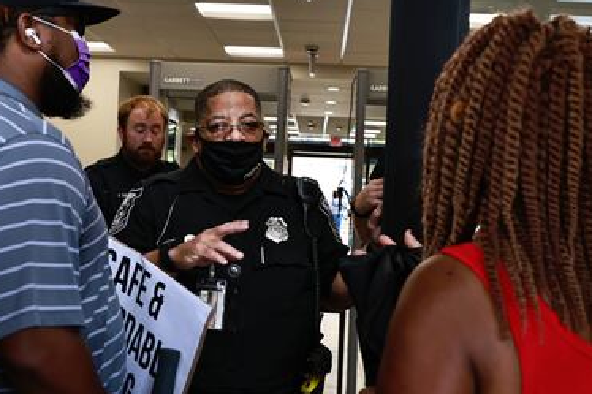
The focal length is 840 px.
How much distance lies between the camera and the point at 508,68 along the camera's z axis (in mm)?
1056

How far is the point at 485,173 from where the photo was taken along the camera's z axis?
1.06 metres

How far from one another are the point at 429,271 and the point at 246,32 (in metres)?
8.72

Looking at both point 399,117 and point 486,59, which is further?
point 399,117

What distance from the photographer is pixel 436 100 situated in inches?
44.8

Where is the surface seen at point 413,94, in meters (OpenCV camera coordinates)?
(0.26, -0.22, 1.83)

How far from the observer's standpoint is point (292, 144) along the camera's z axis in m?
10.6

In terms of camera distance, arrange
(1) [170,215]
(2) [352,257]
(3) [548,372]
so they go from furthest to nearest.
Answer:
(1) [170,215] → (2) [352,257] → (3) [548,372]

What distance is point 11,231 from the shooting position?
1255 mm

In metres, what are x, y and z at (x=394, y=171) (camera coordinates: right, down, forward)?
(0.22, -0.06, 1.85)

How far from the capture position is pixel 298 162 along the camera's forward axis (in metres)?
10.6

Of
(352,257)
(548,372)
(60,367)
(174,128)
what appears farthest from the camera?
(174,128)

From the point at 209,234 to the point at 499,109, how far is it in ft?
3.83

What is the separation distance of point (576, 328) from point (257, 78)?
15.6ft

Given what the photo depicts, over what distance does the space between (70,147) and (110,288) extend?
0.87ft

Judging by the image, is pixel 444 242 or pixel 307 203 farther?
pixel 307 203

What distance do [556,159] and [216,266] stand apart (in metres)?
1.41

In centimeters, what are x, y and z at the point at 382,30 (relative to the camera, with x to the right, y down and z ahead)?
(94, -182, 919)

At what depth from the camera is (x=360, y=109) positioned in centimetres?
584

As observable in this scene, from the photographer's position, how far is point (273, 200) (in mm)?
2539

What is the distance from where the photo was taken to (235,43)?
33.4ft

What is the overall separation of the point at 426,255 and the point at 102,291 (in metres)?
0.59

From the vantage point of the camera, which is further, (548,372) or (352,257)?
(352,257)
